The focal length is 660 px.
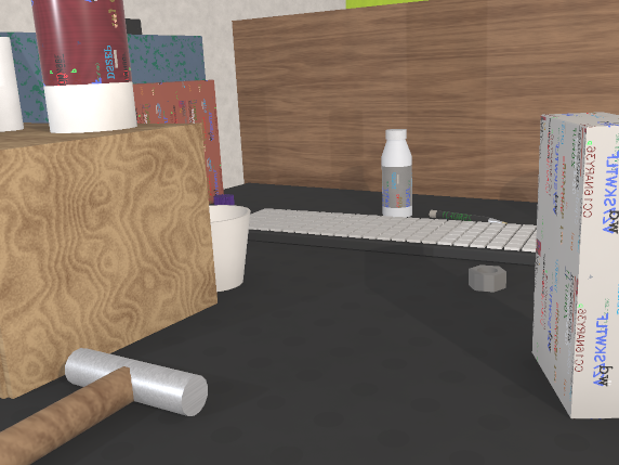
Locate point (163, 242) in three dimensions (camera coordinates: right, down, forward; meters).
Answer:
(-0.128, 0.009, 0.581)

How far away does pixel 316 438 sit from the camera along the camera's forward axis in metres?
0.401

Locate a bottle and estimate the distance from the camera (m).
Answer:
(396,175), 0.953 m

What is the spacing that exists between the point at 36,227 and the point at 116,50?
0.184 metres

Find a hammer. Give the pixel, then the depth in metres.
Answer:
(84, 411), 0.411 metres

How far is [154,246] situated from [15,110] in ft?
0.677

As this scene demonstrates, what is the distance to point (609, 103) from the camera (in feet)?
3.072

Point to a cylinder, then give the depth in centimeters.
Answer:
(1, 78), 62.1 centimeters

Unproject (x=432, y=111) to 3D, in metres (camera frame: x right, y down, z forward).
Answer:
(0.203, -0.201, 1.089)

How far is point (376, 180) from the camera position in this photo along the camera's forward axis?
1.178 meters

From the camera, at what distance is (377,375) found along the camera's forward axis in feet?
1.568

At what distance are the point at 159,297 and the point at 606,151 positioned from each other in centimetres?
38.3

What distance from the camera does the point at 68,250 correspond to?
19.68 inches

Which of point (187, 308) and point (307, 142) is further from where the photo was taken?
point (307, 142)

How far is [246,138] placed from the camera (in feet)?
4.340

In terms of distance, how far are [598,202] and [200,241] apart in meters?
0.365

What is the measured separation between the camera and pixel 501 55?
1006 millimetres

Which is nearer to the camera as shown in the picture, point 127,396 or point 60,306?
point 127,396

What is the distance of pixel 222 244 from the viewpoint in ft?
2.175

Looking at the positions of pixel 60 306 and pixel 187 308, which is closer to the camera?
pixel 60 306

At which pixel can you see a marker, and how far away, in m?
[462,217], 0.919 m
